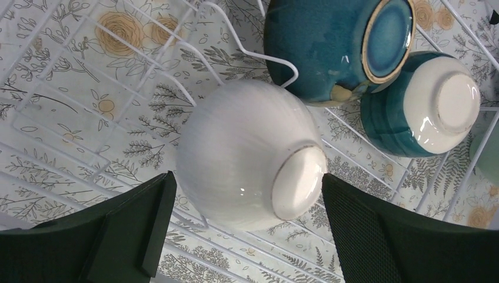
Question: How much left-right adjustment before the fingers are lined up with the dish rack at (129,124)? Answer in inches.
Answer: My estimate is 4.4 in to the left.

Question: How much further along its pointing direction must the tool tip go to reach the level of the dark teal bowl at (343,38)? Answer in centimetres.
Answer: Close to 7.6 cm.

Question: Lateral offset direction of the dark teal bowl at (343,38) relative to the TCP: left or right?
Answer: For the dark teal bowl at (343,38), it's right.

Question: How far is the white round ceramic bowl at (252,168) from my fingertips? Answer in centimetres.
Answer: Roughly 0.6 cm.

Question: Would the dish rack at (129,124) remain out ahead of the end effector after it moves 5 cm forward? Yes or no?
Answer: yes

